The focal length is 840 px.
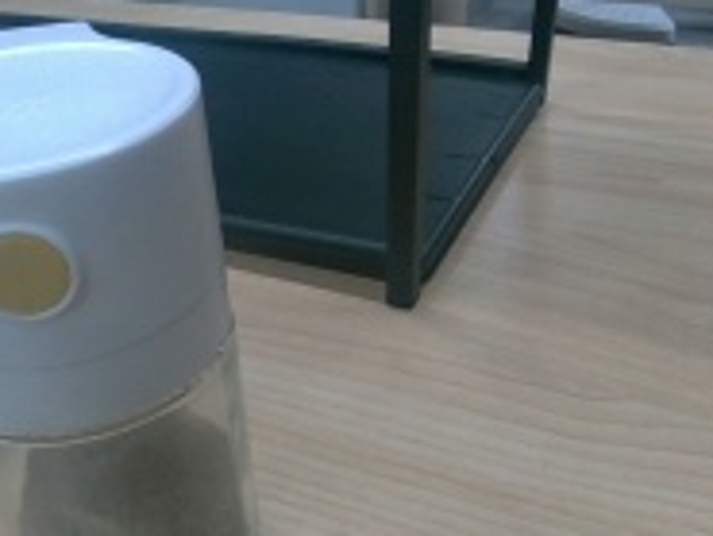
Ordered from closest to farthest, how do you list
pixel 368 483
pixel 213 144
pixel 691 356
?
pixel 368 483 → pixel 691 356 → pixel 213 144

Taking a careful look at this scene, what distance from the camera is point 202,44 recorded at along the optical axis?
57.4 cm

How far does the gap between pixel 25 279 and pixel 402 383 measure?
16.3cm

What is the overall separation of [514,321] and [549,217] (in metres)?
0.084

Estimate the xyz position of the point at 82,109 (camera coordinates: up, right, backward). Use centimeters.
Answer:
(2.7, -4.8, -14.4)

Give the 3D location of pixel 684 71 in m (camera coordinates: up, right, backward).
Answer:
(0.118, 0.196, -0.530)

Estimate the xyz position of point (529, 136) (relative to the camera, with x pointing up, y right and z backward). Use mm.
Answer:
(67, 89, -450)

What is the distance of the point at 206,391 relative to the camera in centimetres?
17.1

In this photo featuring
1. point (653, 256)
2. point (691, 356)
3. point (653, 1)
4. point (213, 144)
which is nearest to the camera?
point (691, 356)

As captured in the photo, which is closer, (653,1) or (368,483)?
(368,483)

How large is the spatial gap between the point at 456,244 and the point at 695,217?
10.4 cm

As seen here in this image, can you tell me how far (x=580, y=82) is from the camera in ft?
1.705

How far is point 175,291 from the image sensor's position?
15.2 cm

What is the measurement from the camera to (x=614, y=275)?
1.087 feet

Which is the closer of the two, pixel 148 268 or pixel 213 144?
pixel 148 268

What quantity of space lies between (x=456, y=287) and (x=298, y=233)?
6.8 cm

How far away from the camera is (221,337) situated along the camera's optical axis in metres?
0.170

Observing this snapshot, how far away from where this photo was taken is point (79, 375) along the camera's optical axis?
14.7 centimetres

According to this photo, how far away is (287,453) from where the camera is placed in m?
0.251

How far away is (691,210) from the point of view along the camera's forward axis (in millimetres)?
374

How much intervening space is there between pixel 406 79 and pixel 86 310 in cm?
17.1

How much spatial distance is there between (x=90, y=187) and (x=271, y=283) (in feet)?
0.666

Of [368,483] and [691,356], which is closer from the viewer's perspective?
[368,483]
